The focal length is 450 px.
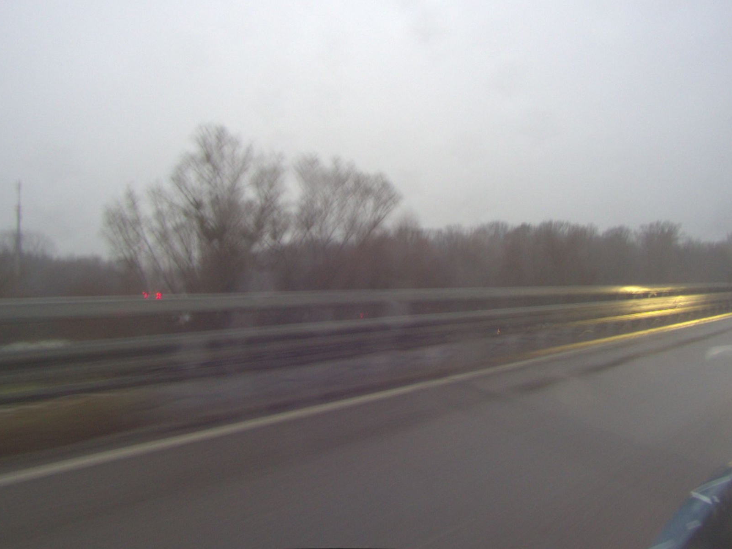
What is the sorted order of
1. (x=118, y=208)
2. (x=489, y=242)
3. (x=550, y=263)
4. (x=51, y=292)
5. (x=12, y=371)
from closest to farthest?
(x=51, y=292) → (x=550, y=263) → (x=489, y=242) → (x=12, y=371) → (x=118, y=208)

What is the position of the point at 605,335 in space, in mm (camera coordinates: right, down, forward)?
(5711, 1394, 11178)

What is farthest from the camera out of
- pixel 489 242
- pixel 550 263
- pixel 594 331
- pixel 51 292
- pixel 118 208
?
pixel 118 208

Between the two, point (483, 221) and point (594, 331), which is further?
point (483, 221)

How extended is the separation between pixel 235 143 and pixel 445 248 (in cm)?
3605

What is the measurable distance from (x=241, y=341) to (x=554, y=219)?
74.0 feet

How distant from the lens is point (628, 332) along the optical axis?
12.0 metres

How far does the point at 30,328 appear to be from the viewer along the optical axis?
405 cm

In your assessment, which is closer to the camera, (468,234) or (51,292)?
(51,292)

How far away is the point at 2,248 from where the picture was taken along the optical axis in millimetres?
26616

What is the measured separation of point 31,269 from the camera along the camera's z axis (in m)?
27.7

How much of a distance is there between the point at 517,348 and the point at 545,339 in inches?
61.6

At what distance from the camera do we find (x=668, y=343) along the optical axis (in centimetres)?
1067

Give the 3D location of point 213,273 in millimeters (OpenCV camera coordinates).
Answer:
(-15457, -125, 45219)

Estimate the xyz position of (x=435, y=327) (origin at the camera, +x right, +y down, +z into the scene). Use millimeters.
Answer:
(1138, 844, 7575)

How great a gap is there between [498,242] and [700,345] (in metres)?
26.7

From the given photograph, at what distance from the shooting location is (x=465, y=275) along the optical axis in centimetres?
3595

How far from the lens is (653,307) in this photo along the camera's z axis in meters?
15.8

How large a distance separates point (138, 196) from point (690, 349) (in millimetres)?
47546

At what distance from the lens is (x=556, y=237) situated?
2913 centimetres

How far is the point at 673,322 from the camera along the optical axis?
14.7 metres

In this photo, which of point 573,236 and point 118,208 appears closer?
point 573,236

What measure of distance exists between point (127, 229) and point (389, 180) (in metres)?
28.8
